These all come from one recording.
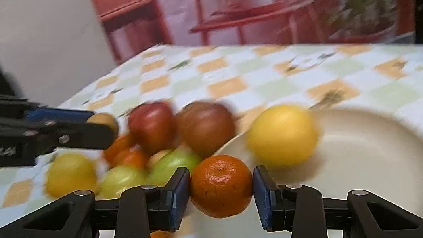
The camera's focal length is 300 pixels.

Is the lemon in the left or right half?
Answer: Right.
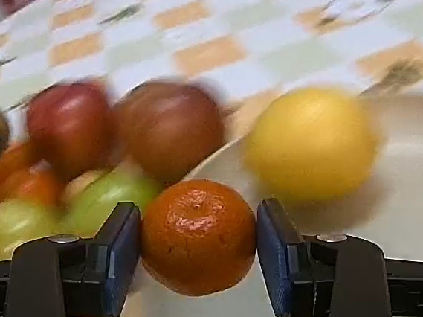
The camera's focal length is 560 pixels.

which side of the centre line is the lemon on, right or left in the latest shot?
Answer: Right.
